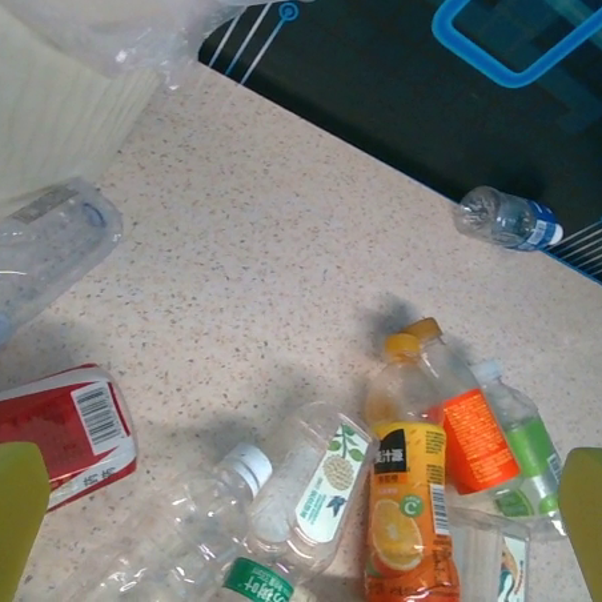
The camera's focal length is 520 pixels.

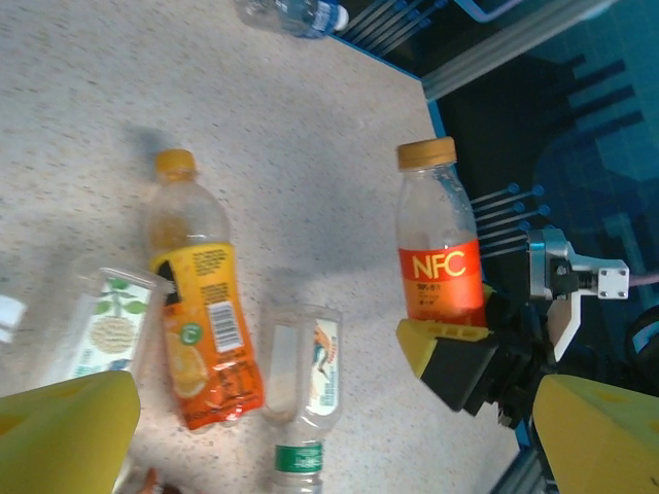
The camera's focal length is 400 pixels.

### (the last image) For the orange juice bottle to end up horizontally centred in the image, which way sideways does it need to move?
right

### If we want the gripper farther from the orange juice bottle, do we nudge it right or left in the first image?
left

